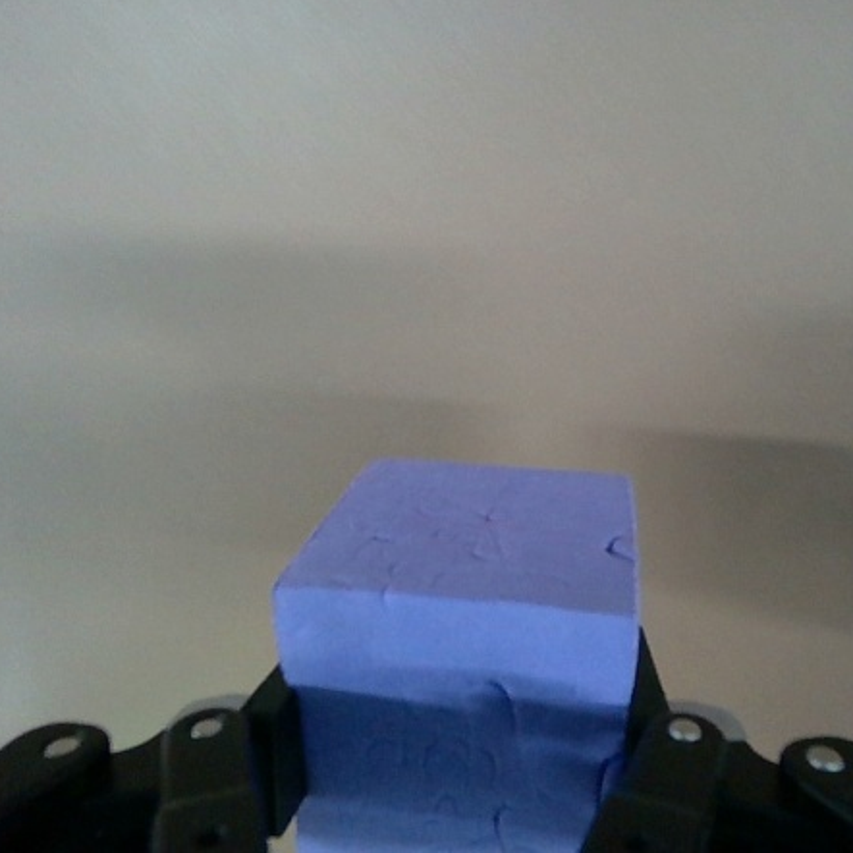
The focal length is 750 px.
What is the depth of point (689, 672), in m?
0.309
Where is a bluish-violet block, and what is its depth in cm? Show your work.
Pixel: (458, 610)
Endpoints: (280, 657), (635, 657)
Size in the image = 635 − 280 = 355 px
Real size ≈ 5.7 cm
Depth = focal length × real size / size in the image = 750 × 5.7 / 355 = 12.0 cm
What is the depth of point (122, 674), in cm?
35.9
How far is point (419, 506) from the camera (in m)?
0.146
